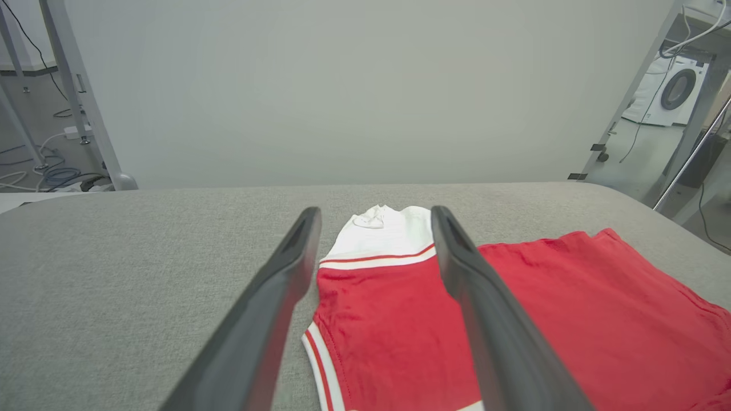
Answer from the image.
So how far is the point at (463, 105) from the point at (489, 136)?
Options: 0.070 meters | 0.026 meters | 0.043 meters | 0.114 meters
0.114 meters

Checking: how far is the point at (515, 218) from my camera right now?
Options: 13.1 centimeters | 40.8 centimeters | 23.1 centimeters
40.8 centimeters

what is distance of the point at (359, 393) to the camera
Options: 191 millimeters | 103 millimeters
191 millimeters

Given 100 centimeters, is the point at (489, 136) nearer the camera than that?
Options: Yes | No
Yes

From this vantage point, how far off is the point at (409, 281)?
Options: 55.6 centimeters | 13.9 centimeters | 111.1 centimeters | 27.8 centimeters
27.8 centimeters

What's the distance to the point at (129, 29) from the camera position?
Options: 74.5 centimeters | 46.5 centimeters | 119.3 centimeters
46.5 centimeters

